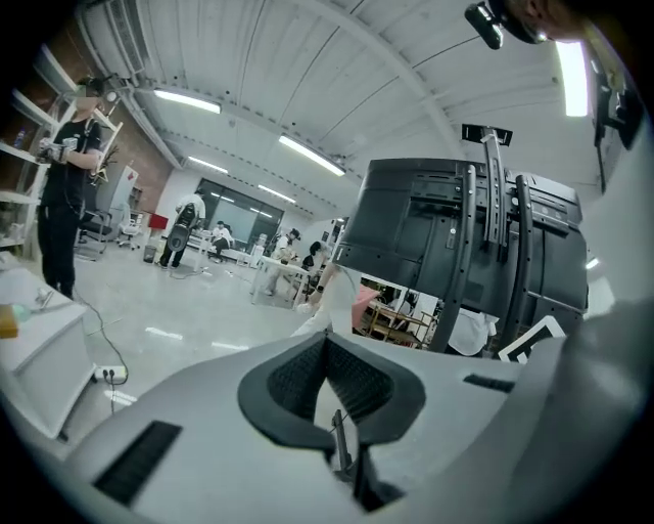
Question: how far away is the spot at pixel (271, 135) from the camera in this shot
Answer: It's 212.7 cm away.

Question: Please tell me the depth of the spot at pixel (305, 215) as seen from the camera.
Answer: 526.5 cm from the camera.

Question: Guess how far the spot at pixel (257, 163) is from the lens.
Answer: It's roughly 342.1 cm from the lens.

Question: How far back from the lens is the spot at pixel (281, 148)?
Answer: 268.5 cm from the camera.

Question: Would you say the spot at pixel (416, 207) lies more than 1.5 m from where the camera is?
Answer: No.

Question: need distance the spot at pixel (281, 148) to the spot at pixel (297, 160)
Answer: Around 42.6 cm, point to point.

